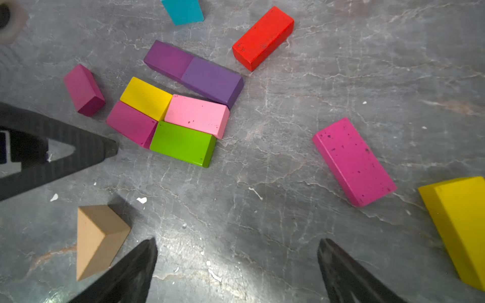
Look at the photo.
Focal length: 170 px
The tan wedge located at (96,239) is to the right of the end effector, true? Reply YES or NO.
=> NO
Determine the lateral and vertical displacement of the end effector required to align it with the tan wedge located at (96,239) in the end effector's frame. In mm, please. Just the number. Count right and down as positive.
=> [-119, 38]
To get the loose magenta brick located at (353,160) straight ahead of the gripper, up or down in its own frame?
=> up
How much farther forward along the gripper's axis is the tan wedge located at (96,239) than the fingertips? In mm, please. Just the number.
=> 33
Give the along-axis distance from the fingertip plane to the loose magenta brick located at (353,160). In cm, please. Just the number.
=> 5.1
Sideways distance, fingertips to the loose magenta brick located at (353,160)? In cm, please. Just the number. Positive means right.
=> 8.7
